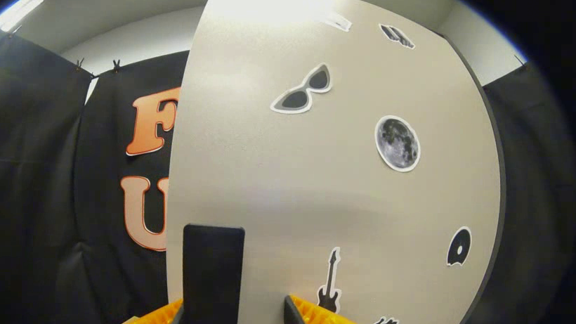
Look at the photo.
1. Based on this photo, what's the distance between the spot at pixel [64, 299] and the spot at pixel [103, 91]? Use cm.
About 107.4 centimeters.
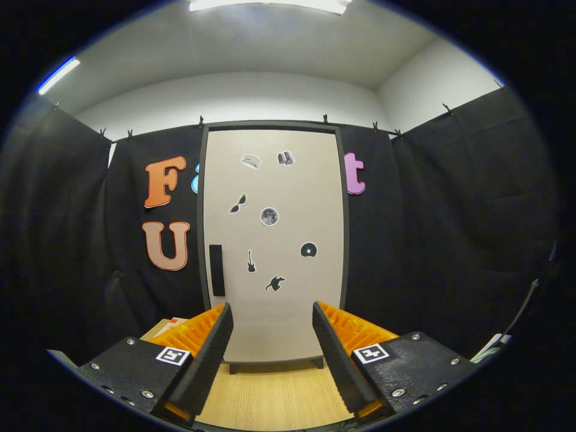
2. Based on this photo, what's the distance between the spot at pixel [399, 254] and the closed cabinet door near [272, 240]? Use cm.
About 106.7 centimeters.
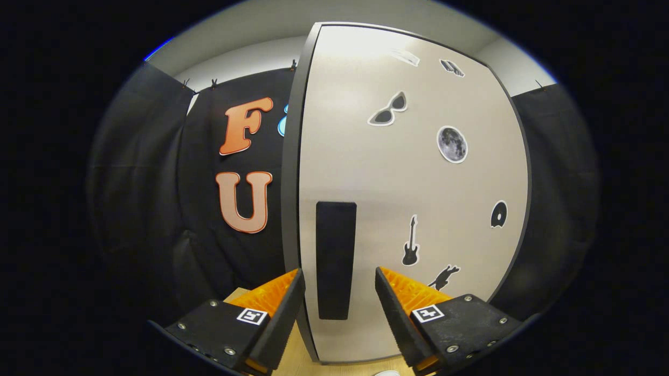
3. Based on this photo, what's the distance between the spot at pixel [241, 227] and the shoe cabinet door near [422, 173]? Use cm.
About 72.7 centimeters.
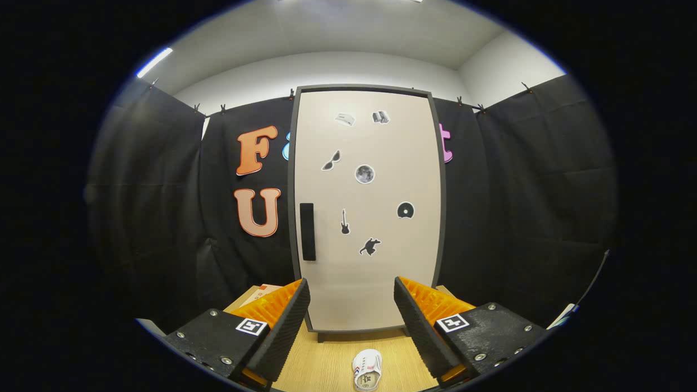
4. Based on this photo, what's the distance between the black vertical handle near [307, 231] and the spot at pixel [377, 129]? Use cm.
About 31.9 centimeters.
